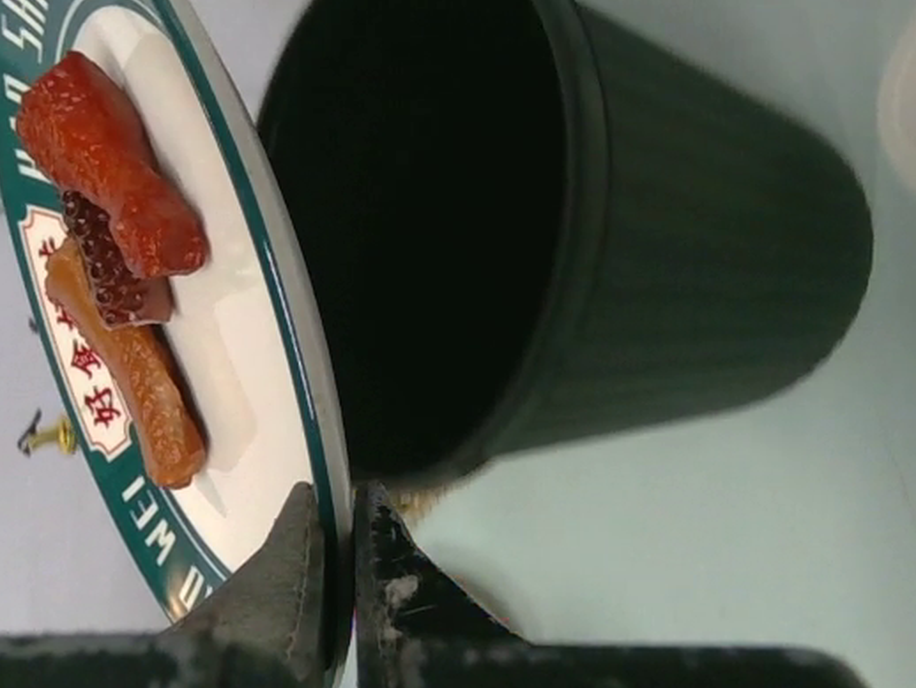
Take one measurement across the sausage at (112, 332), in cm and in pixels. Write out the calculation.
Actual size ~ 7.4 cm
Edges: (63, 245), (194, 476)
Apparent size = sqrt((194 - 63)**2 + (476 - 245)**2) = 266 px
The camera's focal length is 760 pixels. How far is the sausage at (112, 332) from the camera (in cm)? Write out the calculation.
Depth = focal length * actual size / apparent size = 760 * 7.4 / 266 = 21.1 cm
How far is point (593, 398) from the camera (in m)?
0.301
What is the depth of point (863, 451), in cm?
40.9
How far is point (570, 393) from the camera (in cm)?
28.4
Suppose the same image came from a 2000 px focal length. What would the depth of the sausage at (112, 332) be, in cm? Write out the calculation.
Depth = focal length * actual size / apparent size = 2000 * 7.4 / 266 = 55.6 cm
